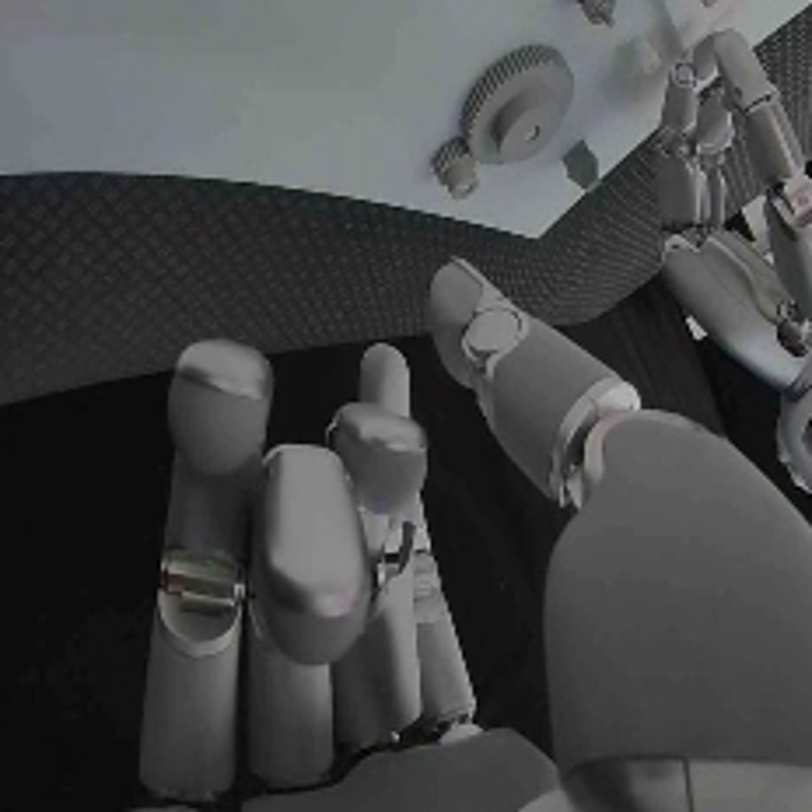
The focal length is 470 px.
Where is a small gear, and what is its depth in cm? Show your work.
Position in the image: (519, 106)
Edges: (471, 153), (563, 61)
Size in the image = sqrt((563 - 471)^2 + (153 - 61)^2) = 130 px
Real size ≈ 5.7 cm
Depth = focal length * real size / size in the image = 470 * 5.7 / 130 = 20.6 cm
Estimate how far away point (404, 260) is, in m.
0.31
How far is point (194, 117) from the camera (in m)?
0.13
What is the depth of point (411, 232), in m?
0.28
